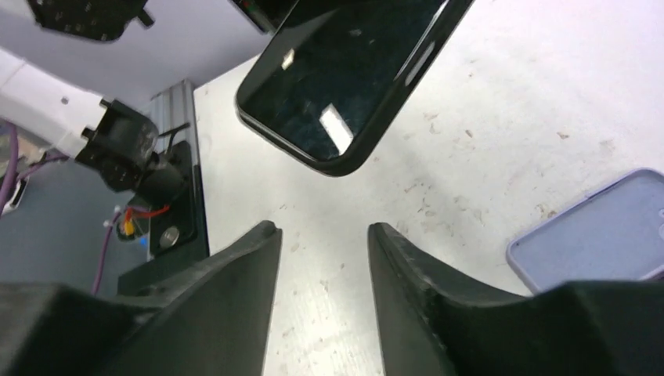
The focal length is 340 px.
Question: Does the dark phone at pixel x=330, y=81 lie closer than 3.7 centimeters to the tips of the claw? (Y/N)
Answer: N

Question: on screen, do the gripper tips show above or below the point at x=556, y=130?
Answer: below

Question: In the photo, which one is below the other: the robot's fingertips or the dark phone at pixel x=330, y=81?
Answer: the robot's fingertips

